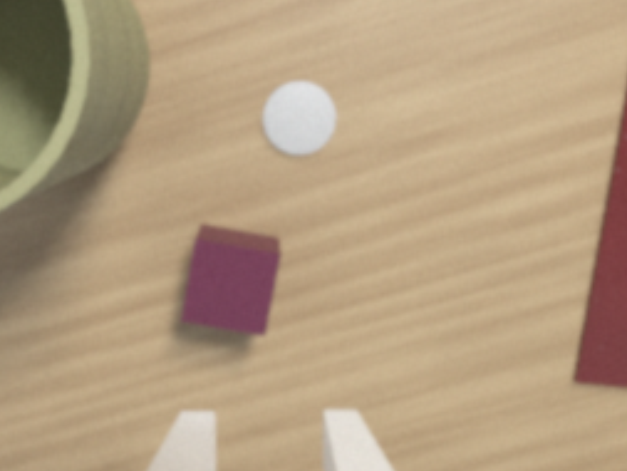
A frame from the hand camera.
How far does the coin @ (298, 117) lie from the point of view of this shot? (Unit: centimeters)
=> The depth is 22.5 cm.
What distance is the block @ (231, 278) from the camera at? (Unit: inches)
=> Looks like 8.3 in.
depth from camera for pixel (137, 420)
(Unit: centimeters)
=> The camera is 24.1 cm from pixel (137, 420).
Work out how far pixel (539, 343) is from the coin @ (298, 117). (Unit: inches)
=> Approximately 4.0 in.
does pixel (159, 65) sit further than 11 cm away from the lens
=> yep
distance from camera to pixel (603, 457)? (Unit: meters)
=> 0.255 m, roughly.
